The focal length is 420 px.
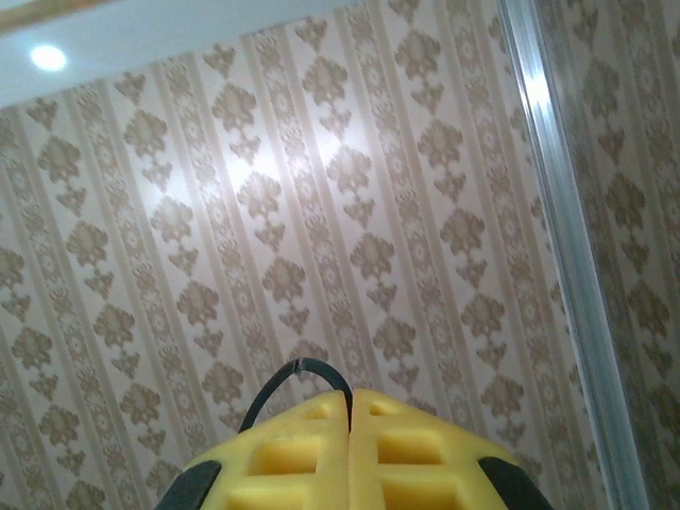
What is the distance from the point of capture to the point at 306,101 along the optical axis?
0.61 m

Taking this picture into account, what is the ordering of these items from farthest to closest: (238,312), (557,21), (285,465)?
(238,312)
(557,21)
(285,465)

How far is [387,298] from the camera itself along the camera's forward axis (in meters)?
0.64

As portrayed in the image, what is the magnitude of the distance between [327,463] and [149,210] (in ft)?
2.14

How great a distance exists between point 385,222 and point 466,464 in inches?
22.67

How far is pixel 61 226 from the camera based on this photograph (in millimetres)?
640

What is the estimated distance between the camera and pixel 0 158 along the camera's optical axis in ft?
2.07

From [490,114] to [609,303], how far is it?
0.32m

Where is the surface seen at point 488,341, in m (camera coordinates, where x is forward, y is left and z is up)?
(0.643, -0.226, -0.135)

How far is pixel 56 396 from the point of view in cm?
66.6

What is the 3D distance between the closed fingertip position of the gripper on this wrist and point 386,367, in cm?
58.0

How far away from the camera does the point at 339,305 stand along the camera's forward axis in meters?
0.64

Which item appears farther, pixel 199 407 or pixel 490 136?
pixel 199 407

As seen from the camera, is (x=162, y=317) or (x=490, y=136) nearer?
(x=490, y=136)

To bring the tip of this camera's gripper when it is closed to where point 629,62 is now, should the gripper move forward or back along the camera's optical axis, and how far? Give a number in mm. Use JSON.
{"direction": "forward", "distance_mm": 332}

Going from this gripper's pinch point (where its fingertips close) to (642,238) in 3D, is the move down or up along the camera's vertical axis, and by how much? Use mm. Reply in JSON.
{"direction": "up", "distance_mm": 54}

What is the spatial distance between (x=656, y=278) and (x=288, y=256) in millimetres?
474

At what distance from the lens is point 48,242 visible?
0.64 m

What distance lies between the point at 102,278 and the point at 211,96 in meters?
0.33

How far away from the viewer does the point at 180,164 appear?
0.63m

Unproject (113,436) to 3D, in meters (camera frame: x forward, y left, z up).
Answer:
(0.671, 0.376, -0.297)

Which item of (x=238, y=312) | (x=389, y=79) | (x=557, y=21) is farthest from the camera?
(x=238, y=312)

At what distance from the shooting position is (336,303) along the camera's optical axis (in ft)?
2.11

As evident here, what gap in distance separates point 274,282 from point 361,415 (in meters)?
0.58

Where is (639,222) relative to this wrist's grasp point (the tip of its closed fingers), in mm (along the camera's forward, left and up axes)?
(379, -340, 73)

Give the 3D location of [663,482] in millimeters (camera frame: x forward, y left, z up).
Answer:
(568, -442, -315)

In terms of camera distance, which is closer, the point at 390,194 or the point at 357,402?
the point at 357,402
